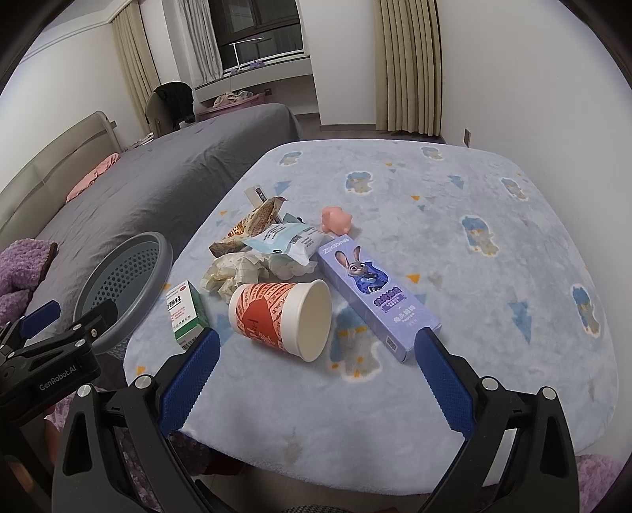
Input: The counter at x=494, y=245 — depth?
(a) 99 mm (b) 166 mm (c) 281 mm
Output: (c)
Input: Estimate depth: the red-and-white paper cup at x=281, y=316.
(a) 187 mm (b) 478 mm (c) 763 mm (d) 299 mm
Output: (a)
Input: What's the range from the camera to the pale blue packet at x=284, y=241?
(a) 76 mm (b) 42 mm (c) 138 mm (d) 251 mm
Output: (d)
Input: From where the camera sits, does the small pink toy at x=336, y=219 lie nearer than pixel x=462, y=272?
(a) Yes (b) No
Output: (b)
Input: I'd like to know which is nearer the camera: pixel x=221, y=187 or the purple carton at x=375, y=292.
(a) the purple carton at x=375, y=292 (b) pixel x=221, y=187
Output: (a)
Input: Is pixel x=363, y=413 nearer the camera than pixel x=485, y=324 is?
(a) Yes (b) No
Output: (a)
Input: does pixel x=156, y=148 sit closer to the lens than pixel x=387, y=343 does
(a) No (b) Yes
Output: (a)
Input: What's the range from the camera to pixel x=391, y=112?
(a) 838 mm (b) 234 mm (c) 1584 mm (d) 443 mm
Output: (c)
